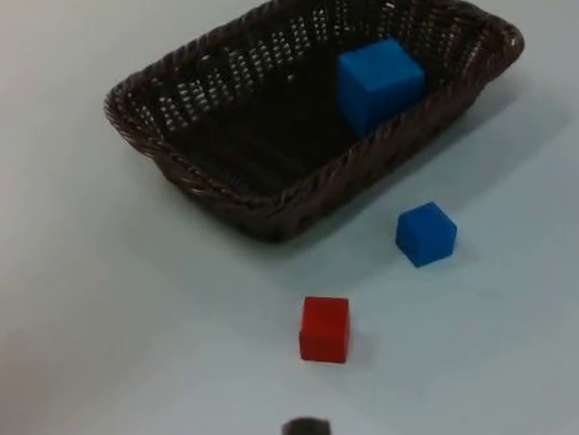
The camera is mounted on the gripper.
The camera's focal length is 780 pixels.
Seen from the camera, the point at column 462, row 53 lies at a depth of 25.8 in.
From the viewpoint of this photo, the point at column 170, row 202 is 23.5 in away.
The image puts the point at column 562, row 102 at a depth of 26.2 in.
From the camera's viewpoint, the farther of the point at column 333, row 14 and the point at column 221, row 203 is the point at column 333, row 14.
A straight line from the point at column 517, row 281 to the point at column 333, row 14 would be 11.9 in long.
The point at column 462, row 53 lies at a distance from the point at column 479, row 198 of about 5.5 in.
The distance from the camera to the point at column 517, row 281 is 20.7 in.
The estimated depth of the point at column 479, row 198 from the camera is 23.1 in.
